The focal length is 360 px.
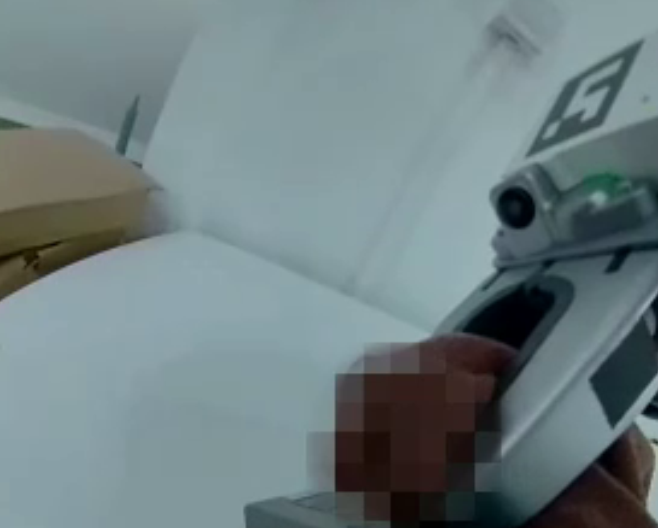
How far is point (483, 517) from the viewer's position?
7.6 cm

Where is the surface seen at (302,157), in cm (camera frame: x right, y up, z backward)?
(-3.8, 14.5, -53.6)

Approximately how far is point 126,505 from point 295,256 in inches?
17.51

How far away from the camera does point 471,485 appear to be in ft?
0.257

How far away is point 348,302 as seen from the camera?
527 millimetres

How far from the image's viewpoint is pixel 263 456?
21.2 cm

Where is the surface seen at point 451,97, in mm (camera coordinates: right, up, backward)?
(159, 245, -515)

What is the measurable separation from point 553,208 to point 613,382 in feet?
0.255

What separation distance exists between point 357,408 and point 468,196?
52.4cm

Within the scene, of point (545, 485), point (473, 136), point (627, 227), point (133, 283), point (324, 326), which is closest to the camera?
point (545, 485)

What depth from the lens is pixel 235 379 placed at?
0.278m

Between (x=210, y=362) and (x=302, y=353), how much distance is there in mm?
94

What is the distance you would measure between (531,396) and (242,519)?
0.534ft

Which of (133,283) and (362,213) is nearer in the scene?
(133,283)

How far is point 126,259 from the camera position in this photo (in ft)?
1.306

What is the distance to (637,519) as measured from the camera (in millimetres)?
64

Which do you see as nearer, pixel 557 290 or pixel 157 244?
pixel 557 290

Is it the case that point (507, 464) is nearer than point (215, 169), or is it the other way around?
point (507, 464)

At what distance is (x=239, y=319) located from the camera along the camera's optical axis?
1.207 feet

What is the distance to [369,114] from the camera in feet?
1.714

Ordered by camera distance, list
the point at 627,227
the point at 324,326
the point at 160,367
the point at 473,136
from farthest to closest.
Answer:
the point at 473,136 → the point at 324,326 → the point at 160,367 → the point at 627,227

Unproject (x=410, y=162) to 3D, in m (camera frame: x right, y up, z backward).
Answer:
(0.112, 0.149, -0.541)

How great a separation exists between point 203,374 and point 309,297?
230 mm
